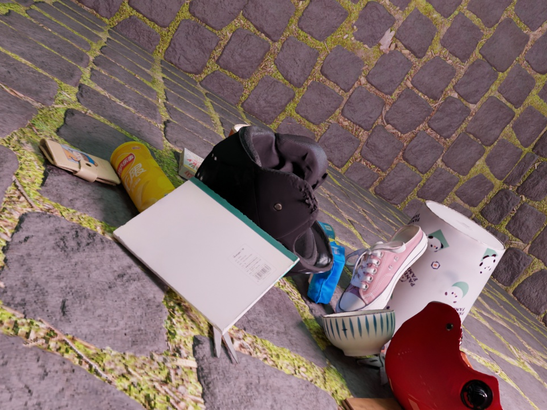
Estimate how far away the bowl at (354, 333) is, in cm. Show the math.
Edges: (324, 331), (395, 323)
Physical span ≈ 11.4 cm
Span in the image = √((395 - 324)² + (331 - 323)²) = 71 px
Focal length ≈ 520 px
Depth = focal length · physical span / span in the image = 520 · 11.4 / 71 = 83.5 cm
